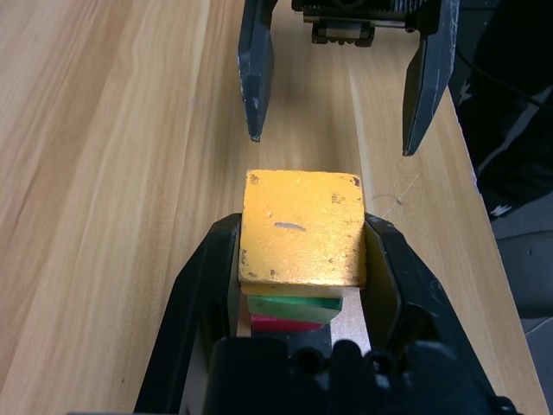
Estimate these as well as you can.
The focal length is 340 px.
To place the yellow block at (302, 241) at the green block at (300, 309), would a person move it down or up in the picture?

down

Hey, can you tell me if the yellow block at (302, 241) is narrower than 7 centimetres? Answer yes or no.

yes

